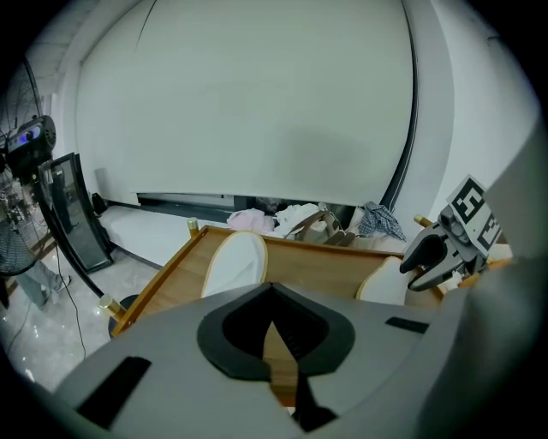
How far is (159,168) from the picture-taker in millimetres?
591

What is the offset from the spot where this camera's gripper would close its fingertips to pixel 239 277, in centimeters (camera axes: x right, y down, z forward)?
(-5.7, 3.4, 7.6)

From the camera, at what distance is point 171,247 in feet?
2.36

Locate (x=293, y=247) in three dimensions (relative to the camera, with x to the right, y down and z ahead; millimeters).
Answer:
(55, 66, 311)

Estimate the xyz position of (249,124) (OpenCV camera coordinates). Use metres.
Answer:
(-0.096, -0.431, 0.499)

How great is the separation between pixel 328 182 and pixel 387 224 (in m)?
0.37

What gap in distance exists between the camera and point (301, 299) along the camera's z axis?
7.7 cm

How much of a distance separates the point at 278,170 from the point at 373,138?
0.53 m

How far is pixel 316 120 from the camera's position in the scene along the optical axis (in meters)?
0.48

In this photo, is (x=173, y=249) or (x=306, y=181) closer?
(x=306, y=181)

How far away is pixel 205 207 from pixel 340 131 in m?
1.01

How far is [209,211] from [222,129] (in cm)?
58.6

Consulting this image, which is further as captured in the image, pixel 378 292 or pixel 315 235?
pixel 315 235

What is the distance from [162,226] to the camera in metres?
0.80

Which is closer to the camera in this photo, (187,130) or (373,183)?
(187,130)

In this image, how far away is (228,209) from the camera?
0.95 metres

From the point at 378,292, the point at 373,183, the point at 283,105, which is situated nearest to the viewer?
the point at 378,292

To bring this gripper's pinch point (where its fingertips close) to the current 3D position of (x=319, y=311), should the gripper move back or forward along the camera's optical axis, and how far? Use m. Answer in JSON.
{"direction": "back", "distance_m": 0.049}

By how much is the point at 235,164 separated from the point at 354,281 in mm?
650

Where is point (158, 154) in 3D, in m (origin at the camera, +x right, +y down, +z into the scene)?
(-0.637, -0.375, 0.550)

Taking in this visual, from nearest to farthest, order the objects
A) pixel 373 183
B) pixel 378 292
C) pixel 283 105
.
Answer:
pixel 378 292 < pixel 283 105 < pixel 373 183

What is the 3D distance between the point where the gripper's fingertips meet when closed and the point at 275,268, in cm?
14.4

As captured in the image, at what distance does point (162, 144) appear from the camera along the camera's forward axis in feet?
1.72

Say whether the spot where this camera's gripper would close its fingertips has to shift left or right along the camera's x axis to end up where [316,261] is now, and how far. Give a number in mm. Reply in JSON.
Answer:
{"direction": "right", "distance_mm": 94}

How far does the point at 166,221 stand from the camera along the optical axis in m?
0.84

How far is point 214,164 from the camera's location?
0.59 meters

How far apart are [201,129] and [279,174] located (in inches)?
17.54
